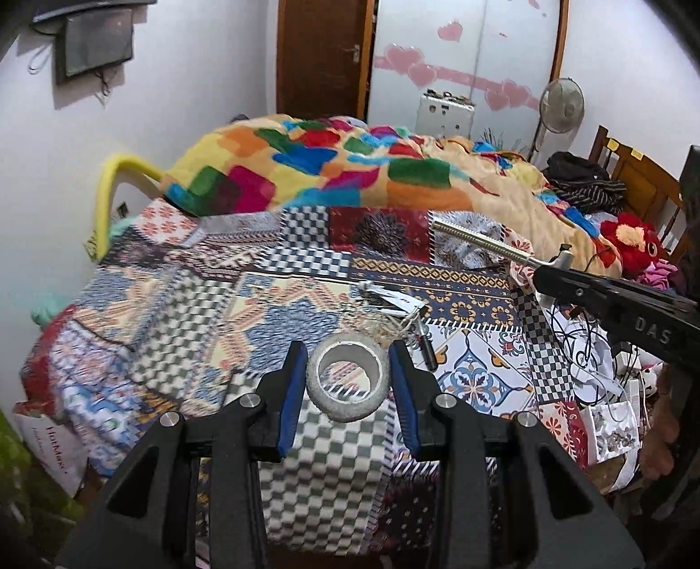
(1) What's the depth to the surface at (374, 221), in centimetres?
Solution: 52.8 centimetres
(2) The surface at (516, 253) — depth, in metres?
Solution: 0.176 metres
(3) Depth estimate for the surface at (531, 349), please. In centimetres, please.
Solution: 42.2 centimetres
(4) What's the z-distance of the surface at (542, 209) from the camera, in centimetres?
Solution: 57.5 centimetres
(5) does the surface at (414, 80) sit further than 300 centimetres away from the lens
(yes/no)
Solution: no
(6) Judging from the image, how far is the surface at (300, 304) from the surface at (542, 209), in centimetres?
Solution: 64.6 centimetres
